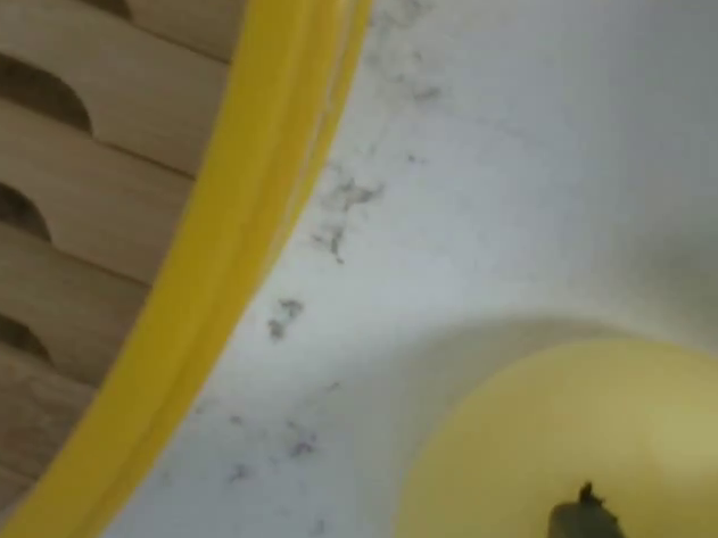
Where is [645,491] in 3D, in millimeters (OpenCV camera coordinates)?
(33, 26, 120)

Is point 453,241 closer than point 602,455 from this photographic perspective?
No

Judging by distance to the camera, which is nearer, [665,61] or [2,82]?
[2,82]

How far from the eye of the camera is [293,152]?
3.44 inches

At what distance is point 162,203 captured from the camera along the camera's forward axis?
0.400 ft

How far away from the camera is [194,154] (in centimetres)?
12.0

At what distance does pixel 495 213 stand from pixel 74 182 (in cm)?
6.0

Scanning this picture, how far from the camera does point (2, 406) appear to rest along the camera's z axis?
12.7 cm

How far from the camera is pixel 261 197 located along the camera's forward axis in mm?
86

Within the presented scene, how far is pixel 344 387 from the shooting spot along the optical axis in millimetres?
154

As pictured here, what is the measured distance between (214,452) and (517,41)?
0.07m

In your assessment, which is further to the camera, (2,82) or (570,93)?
(570,93)

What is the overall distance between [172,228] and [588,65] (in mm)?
62

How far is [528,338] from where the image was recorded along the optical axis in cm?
15.2

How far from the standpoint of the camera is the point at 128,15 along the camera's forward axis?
120mm

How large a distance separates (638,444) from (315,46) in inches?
2.55

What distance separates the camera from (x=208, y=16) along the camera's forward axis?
0.381ft

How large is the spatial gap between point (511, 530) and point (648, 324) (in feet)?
0.14

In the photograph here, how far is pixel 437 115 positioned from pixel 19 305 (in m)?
0.06

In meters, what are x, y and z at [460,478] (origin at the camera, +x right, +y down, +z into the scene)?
(0.013, 0.026, 0.128)

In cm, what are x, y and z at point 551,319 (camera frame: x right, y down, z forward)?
(2.8, 0.7, 15.1)
